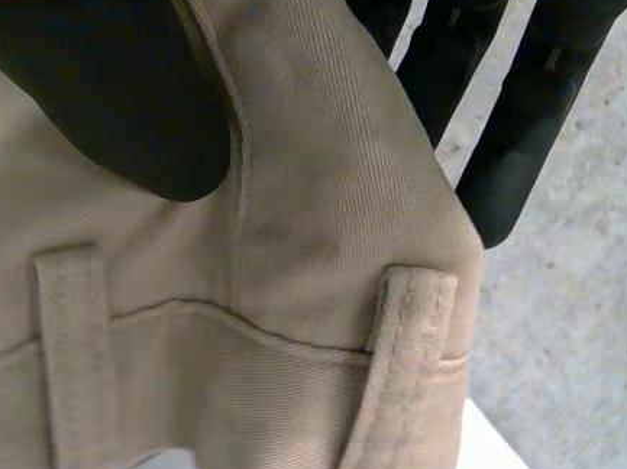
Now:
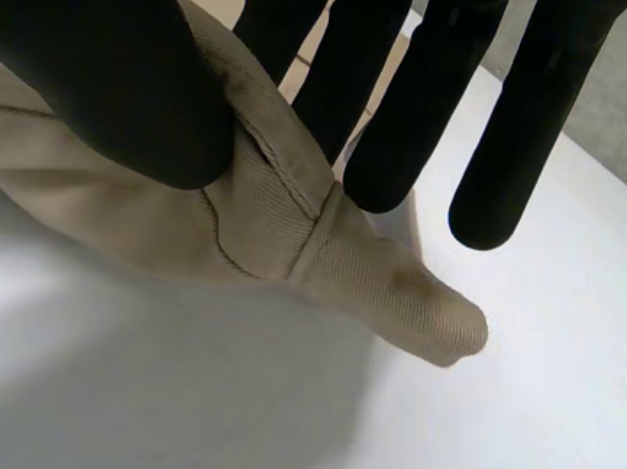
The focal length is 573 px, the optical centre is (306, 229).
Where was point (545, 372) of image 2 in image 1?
out of view
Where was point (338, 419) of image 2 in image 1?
out of view
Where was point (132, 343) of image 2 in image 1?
out of view
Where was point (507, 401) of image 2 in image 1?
out of view
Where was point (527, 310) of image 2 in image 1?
out of view
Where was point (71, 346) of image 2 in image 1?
out of view
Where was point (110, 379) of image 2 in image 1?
out of view
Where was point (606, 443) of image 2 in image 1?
out of view
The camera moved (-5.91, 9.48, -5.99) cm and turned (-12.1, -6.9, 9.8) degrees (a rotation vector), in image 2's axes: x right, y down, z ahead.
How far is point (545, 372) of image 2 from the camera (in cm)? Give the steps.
Same point in image 1: out of view, so can't triangulate
Estimated depth: about 24.8 cm
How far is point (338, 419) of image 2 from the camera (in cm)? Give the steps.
Same point in image 1: out of view, so can't triangulate
Estimated depth: about 17.5 cm
